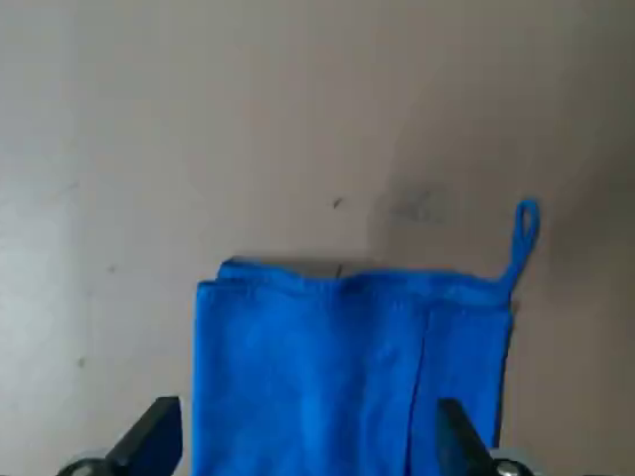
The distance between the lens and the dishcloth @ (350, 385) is 9.3 inches.
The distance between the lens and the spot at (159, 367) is 9.6 inches.
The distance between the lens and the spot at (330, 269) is 9.2 inches.
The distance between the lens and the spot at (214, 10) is 8.4 inches.
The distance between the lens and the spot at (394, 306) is 9.1 inches.
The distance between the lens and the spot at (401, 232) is 9.1 inches.
